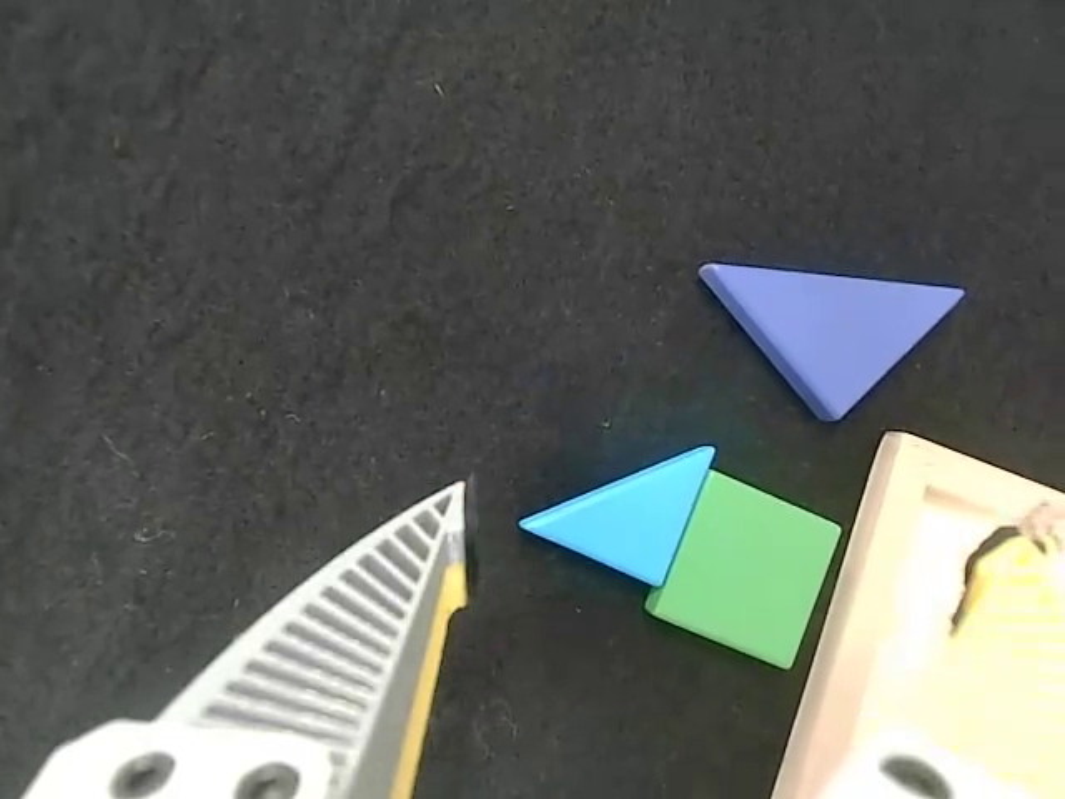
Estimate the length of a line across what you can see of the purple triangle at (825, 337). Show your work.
Actual size ~ 3.3 cm
Opposite edges: (817, 417), (832, 275)
Size in pixels = sqrt((832 - 817)**2 + (417 - 275)**2) = 143 px
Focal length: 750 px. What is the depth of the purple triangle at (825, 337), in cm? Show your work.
Depth = focal length * actual size / size in pixels = 750 * 3.3 / 143 = 17.3 cm
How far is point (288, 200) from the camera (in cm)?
16.5
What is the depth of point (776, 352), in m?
0.17
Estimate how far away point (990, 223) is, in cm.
19.0
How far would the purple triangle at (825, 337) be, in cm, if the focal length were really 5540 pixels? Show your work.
Depth = focal length * actual size / size in pixels = 5540 * 3.3 / 143 = 127.8 cm
